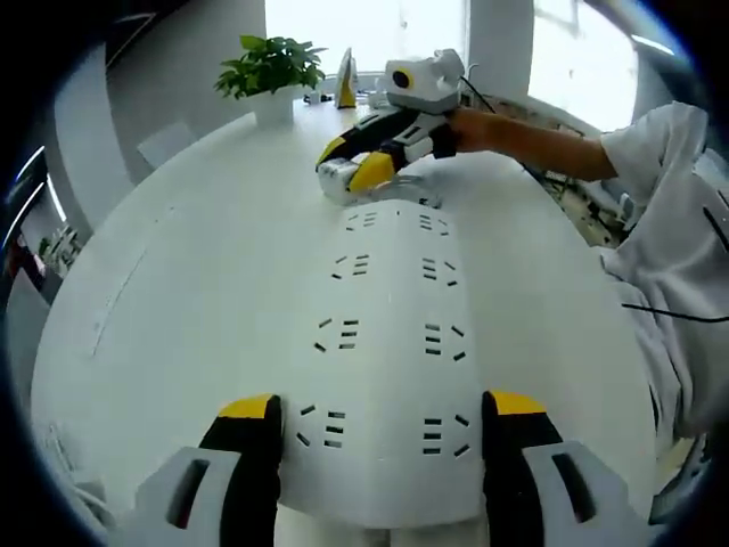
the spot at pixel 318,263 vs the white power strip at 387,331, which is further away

the spot at pixel 318,263

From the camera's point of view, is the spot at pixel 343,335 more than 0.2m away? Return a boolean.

false

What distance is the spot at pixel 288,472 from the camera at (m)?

~0.069m

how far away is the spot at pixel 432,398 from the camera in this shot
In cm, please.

~9.3cm

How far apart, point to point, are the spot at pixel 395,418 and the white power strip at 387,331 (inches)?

~1.7in

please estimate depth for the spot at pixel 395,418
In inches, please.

~3.2in

